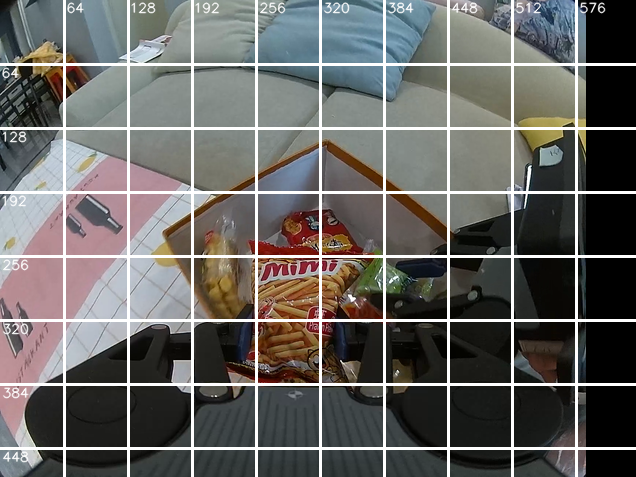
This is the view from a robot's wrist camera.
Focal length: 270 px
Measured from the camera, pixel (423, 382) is 0.059 metres away.
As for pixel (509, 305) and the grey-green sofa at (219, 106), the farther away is the grey-green sofa at (219, 106).
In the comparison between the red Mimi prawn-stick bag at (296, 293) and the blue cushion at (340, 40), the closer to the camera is the red Mimi prawn-stick bag.
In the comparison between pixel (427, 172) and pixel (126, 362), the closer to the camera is pixel (126, 362).
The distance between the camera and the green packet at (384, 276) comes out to 0.221 metres.
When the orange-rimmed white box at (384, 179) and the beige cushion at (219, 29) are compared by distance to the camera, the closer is the orange-rimmed white box.
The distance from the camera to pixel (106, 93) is 0.690 metres.
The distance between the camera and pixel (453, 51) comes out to 0.539 metres.
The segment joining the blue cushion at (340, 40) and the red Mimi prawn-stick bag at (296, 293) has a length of 0.648 metres.
